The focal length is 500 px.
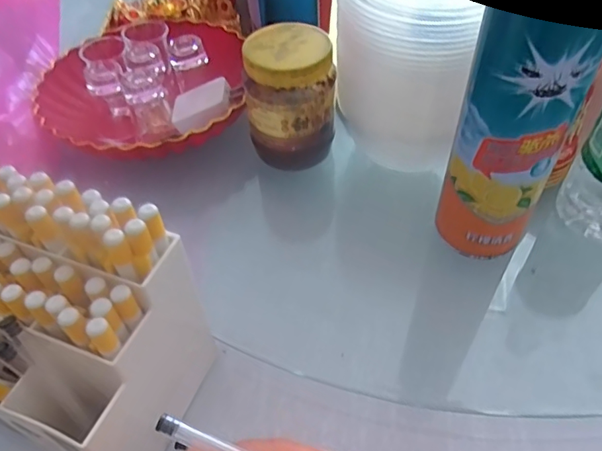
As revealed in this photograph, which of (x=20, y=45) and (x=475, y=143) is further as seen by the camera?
(x=20, y=45)

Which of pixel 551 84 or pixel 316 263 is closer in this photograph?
pixel 551 84

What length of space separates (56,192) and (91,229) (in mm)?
34

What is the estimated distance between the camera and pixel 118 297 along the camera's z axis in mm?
238

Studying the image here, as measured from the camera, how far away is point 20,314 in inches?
9.76

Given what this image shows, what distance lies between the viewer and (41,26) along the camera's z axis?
20.65 inches

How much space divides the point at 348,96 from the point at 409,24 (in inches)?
3.06

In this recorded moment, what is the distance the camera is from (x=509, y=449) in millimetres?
312

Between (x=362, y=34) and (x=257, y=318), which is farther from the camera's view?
(x=257, y=318)

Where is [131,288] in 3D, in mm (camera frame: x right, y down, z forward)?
(-82, 31, 241)

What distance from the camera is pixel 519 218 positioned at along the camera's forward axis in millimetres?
340

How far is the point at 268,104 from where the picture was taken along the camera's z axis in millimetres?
388

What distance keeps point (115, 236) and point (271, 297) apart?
0.340m

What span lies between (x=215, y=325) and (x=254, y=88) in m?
0.279

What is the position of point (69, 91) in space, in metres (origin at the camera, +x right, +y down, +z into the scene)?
(-0.236, -0.136, 0.507)

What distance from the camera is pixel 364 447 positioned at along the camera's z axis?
31.3 cm

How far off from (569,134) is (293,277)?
0.301m

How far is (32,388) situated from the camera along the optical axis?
254 millimetres

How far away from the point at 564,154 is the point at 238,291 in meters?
0.345

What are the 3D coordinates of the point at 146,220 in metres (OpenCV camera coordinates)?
(-0.074, -0.002, 0.238)

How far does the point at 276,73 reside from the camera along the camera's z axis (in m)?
0.363

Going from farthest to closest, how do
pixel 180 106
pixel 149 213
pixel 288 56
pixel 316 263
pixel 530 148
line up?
pixel 316 263 > pixel 180 106 > pixel 288 56 > pixel 530 148 > pixel 149 213

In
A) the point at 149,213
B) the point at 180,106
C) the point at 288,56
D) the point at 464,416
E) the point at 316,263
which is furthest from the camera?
the point at 316,263
